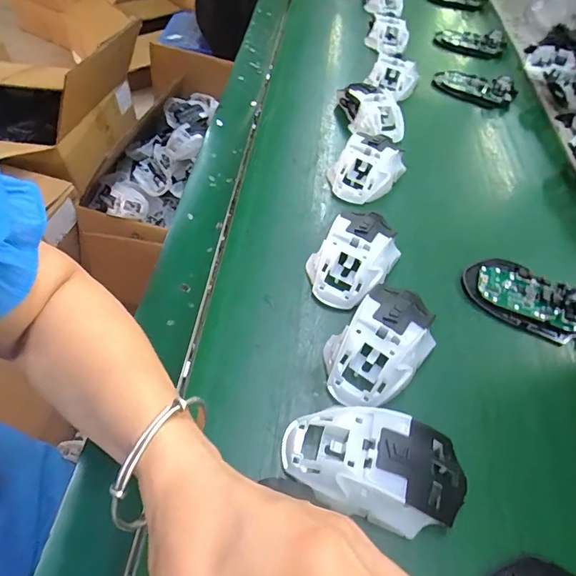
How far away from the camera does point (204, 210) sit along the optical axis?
0.43 metres

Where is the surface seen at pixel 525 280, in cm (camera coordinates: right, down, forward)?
(21.9, -0.7, 39.8)

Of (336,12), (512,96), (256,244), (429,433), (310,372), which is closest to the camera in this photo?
(429,433)

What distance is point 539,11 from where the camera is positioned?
30.23 inches

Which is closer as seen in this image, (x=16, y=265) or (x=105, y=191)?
(x=16, y=265)

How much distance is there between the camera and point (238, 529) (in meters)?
0.16

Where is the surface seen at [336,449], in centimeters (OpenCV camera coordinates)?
(3.1, 10.3, 27.7)

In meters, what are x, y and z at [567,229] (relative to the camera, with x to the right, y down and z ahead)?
(0.333, -0.069, 0.516)

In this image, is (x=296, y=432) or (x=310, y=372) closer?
(x=296, y=432)

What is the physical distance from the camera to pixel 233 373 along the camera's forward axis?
1.113 ft

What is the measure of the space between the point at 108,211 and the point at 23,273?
0.69 metres

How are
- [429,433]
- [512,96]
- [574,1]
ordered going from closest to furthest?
[429,433] → [512,96] → [574,1]

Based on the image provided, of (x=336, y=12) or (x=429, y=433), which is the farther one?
(x=336, y=12)

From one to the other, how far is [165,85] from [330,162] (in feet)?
2.20

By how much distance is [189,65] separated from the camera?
99.8 centimetres

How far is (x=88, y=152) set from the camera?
1.12 metres

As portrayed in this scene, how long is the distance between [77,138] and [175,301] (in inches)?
37.53

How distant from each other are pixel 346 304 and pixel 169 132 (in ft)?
2.71

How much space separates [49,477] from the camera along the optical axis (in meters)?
0.40

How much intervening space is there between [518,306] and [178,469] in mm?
326

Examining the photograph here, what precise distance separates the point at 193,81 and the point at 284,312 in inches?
32.81

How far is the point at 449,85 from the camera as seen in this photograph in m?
0.65

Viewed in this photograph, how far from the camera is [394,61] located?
23.71 inches
